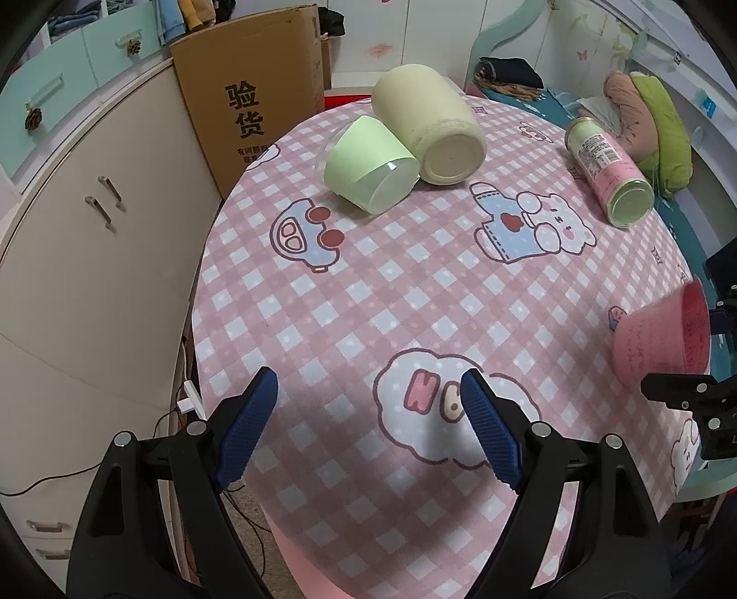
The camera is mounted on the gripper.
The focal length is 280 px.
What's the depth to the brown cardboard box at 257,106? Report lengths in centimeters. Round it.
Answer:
Approx. 72cm
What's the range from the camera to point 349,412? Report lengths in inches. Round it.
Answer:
Approx. 5in
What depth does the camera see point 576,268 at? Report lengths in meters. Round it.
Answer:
Approx. 0.18m
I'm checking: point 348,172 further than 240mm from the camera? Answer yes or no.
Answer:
No
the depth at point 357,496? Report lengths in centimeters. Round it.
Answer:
Approx. 11cm
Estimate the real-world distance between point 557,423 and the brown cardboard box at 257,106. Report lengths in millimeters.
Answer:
Approx. 1037mm
